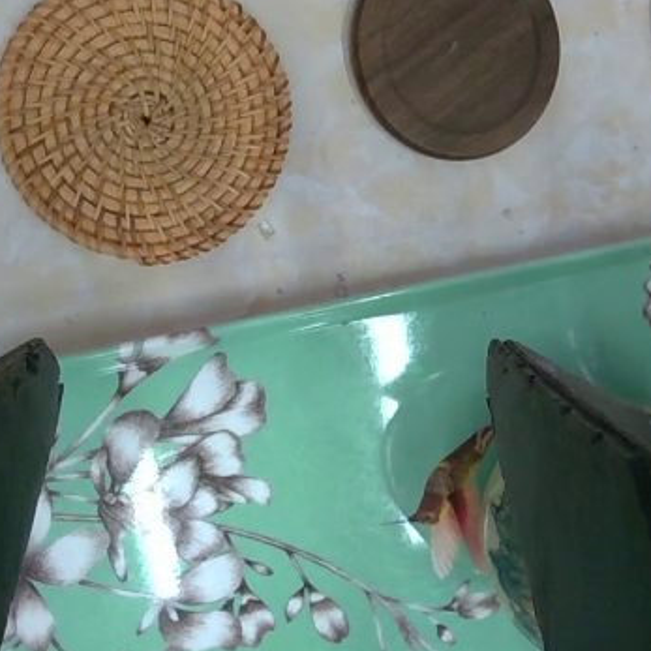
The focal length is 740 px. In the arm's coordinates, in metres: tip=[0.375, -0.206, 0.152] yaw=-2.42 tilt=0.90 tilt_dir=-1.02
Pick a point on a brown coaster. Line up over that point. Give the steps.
Brown coaster: at (453, 32)
Spot straight below the gripper: (207, 324)
Error right in the picture ≈ 0.098 m
Error up in the picture ≈ 0.114 m
Picture right, in the arm's axes = (cos(yaw), sin(yaw)) = (cos(-2.42), sin(-2.42)) = (-0.751, -0.661)
Picture up, in the arm's axes = (-sin(yaw), cos(yaw)) = (0.661, -0.751)
Move = error right × picture right + error up × picture up = 0.098 × (-0.751, -0.661) + 0.114 × (0.661, -0.751) = (0.002, -0.150) m
Goal = tip + move = (0.375, -0.206) + (0.002, -0.150) = (0.377, -0.356) m
Length of the move = √(0.002² + (-0.150)²) = 0.150 m
Lined up before moving (within 0.02 m)? 0.150 ≥ 0.02, so no
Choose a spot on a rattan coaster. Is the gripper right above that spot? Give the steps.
Rattan coaster: at (143, 105)
Spot straight below the gripper: (207, 324)
Error right in the picture ≈ -0.023 m
Error up in the picture ≈ 0.079 m
Picture right, in the arm's axes = (cos(yaw), sin(yaw)) = (cos(-2.42), sin(-2.42)) = (-0.751, -0.661)
Picture up, in the arm's axes = (-sin(yaw), cos(yaw)) = (0.661, -0.751)
Move = error right × picture right + error up × picture up = -0.023 × (-0.751, -0.661) + 0.079 × (0.661, -0.751) = (0.069, -0.044) m
Goal = tip + move = (0.375, -0.206) + (0.069, -0.044) = (0.444, -0.250) m
Length of the move = √(0.069² + (-0.044)²) = 0.082 m
Lined up (within 0.02 m)? 0.082 ≥ 0.02, so no
